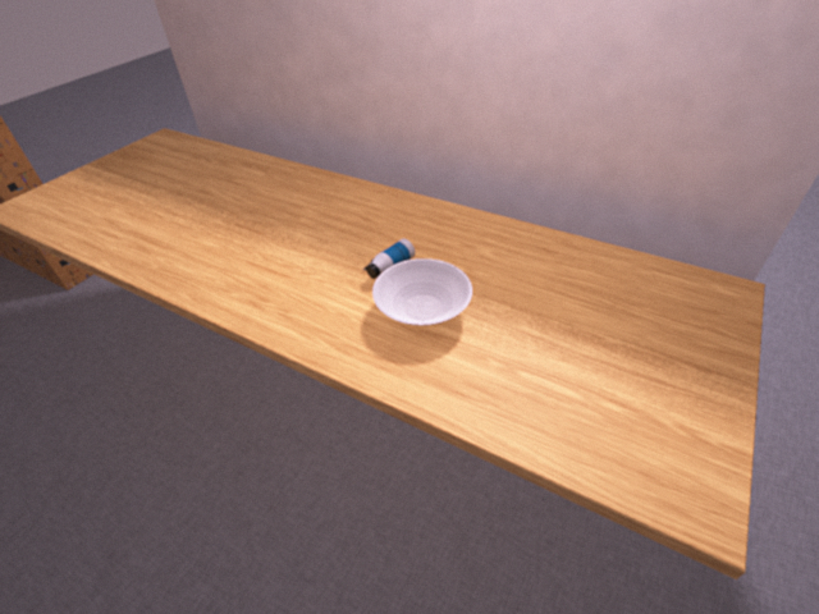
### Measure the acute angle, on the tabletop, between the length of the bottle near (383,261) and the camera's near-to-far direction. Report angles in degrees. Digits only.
45

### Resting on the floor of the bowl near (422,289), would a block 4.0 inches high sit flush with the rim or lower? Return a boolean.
false

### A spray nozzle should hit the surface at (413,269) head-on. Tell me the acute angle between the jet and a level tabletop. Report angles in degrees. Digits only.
43

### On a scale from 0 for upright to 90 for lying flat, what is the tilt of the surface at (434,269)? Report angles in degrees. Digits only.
43

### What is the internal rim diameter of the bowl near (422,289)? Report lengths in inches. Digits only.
6.9

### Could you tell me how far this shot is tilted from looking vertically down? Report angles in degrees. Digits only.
47

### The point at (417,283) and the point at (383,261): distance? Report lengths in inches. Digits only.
3.4

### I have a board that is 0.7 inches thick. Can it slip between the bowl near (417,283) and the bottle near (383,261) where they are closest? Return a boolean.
true

